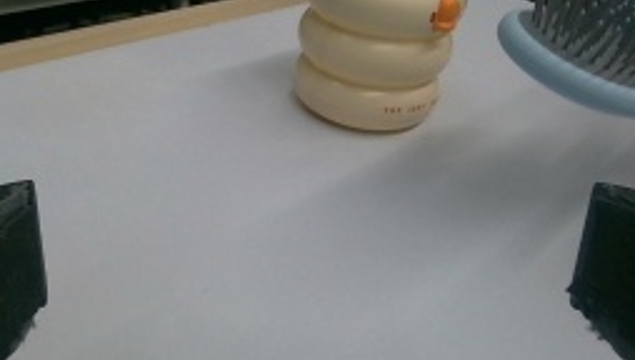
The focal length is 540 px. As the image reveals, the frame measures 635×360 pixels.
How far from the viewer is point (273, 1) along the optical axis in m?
0.636

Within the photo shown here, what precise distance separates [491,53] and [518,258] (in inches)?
11.43

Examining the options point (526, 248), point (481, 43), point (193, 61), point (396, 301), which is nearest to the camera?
point (396, 301)

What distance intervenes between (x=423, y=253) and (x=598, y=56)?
11.8cm

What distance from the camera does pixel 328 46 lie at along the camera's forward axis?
13.40 inches

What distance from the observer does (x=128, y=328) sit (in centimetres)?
21.2

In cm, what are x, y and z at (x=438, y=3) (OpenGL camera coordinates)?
(6.9, 10.2, -32.0)

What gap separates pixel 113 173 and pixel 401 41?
0.606 feet

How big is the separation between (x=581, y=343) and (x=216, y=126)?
232mm

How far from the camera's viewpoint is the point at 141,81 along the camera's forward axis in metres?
0.386

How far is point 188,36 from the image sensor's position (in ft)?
1.523

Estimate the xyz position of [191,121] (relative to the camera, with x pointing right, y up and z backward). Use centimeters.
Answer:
(-8.4, 3.9, -35.1)

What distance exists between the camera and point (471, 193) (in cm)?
33.2

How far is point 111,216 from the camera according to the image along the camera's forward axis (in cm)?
26.4

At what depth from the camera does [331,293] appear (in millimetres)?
247

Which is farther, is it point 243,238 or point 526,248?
point 526,248

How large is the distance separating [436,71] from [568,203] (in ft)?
0.367

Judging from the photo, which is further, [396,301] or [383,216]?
[383,216]

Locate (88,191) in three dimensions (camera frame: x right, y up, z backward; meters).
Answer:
(-0.121, -0.006, -0.276)

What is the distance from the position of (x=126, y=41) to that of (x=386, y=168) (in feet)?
0.948

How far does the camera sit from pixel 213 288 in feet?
0.779

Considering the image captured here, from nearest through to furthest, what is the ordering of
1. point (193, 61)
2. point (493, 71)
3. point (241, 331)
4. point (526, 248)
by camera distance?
point (241, 331) → point (526, 248) → point (193, 61) → point (493, 71)

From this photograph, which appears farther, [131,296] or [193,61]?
[193,61]
